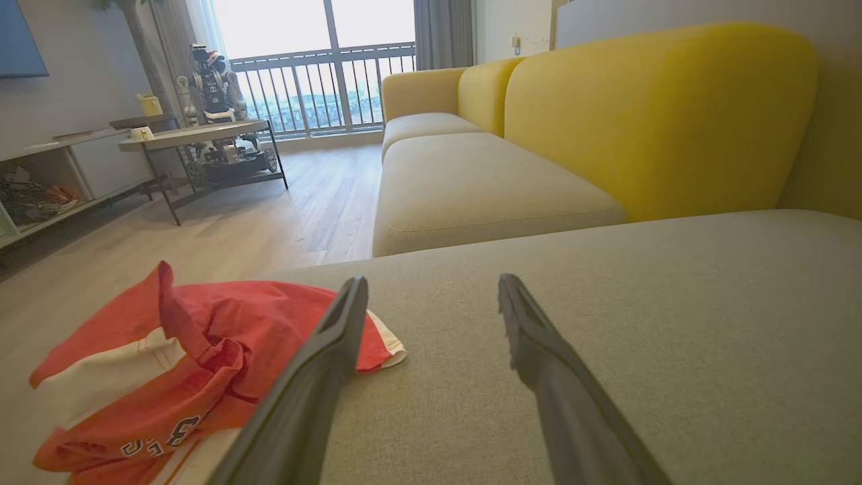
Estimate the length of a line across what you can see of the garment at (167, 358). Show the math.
Physical size ≈ 12.8 cm
Endpoints: (117, 297), (225, 429)
Apparent size = √((225 - 117)² + (429 - 297)²) = 171 px
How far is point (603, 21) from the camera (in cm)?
116.7
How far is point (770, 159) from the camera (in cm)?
61.7
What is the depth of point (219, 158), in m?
2.306
